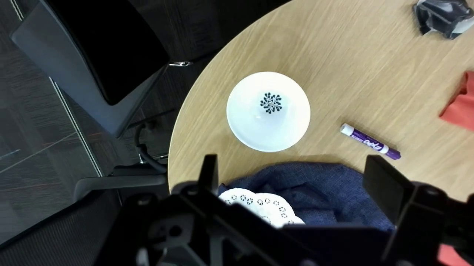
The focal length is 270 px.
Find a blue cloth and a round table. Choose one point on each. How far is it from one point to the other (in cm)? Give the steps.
Blue cloth: at (333, 188), depth ≈ 56.8 cm
Round table: at (355, 70), depth ≈ 47.2 cm
Gap in the image plane ≈ 22.5 cm
Depth gap = 56.8 − 47.2 = 9.6 cm
Straight-line distance = √(gap in the image plane² + depth gap²) = √(22.5² + 9.6²) = 24.5 cm
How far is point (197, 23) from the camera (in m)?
1.23
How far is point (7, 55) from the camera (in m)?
1.51
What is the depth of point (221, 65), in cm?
51.7
